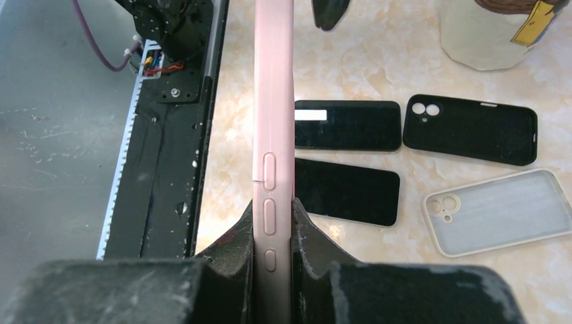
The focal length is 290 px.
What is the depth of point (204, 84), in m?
0.457
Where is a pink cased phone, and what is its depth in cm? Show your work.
Location: (273, 101)
Endpoints: (253, 162), (294, 162)
Size in pixels = 294 - 253 = 41 px
True size ≈ 1.3 cm
Depth = focal length * true size / size in pixels = 290 * 1.3 / 41 = 9.2 cm
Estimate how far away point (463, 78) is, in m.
0.395
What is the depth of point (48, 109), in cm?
48.9
